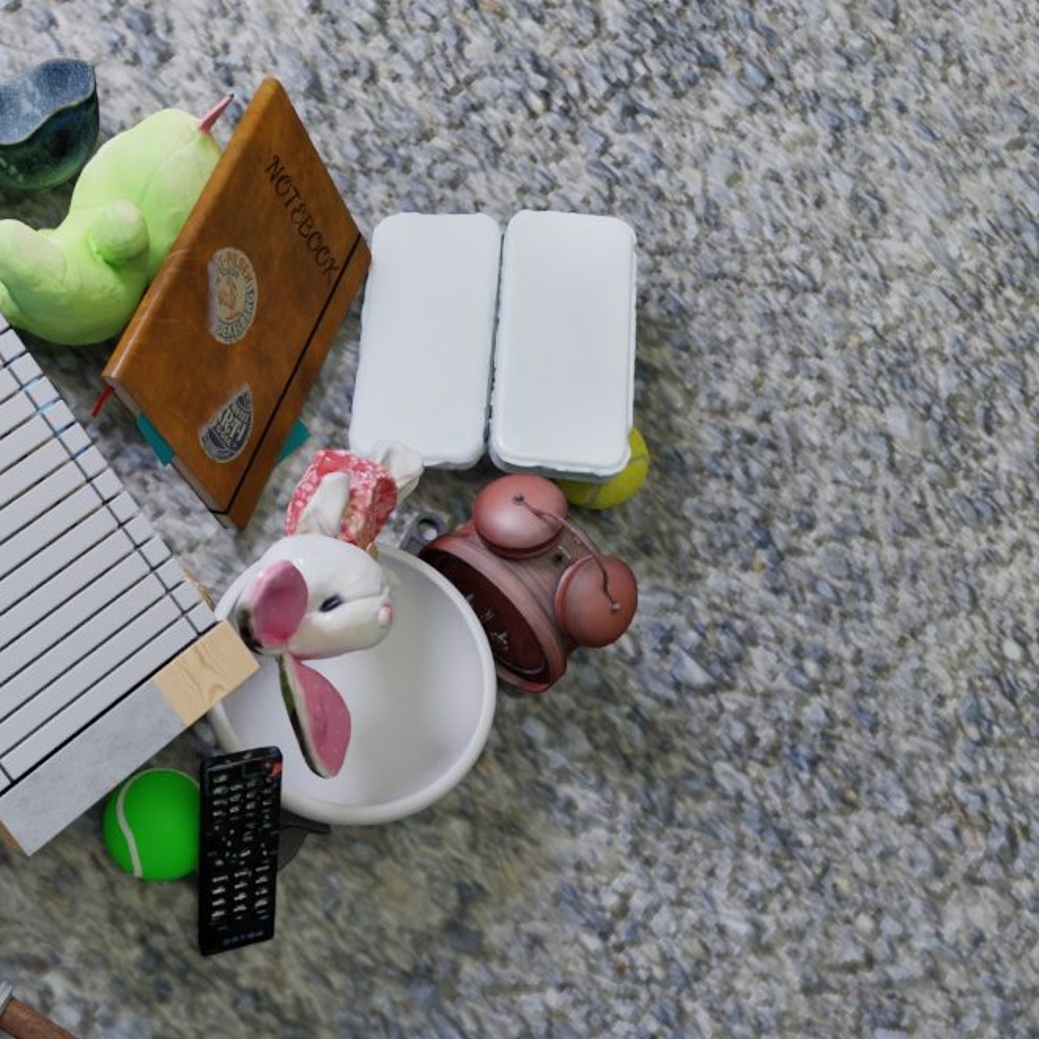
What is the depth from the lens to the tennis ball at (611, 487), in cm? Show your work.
Edge pixels: (568, 501), (647, 448)
Real size parallel to the image plane ≈ 6.6 cm
Size in pixels = √((647 - 568)² + (501 - 448)²) = 95 px
Focal length ≈ 1440 px
Distance = focal length · real size / size in pixels = 1440 · 6.6 / 95 = 100.0 cm
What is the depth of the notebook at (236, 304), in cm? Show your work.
Edge pixels: (276, 80), (239, 528)
Real size parallel to the image plane ≈ 28.3 cm
Size in pixels = √((276 - 239)² + (528 - 80)²) = 450 px
Distance = focal length · real size / size in pixels = 1440 · 28.3 / 450 = 90.6 cm
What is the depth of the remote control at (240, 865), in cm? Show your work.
Edge pixels: (241, 752), (239, 948)
Real size parallel to the image plane ≈ 11.1 cm
Size in pixels = √((241 - 239)² + (948 - 752)²) = 196 px
Distance = focal length · real size / size in pixels = 1440 · 11.1 / 196 = 81.6 cm
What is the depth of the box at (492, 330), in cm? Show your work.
Edge pixels: (358, 348), (635, 348)
Real size parallel to the image plane ≈ 18.8 cm
Size in pixels = 635 - 358 = 277 px
Distance = focal length · real size / size in pixels = 1440 · 18.8 / 277 = 97.7 cm
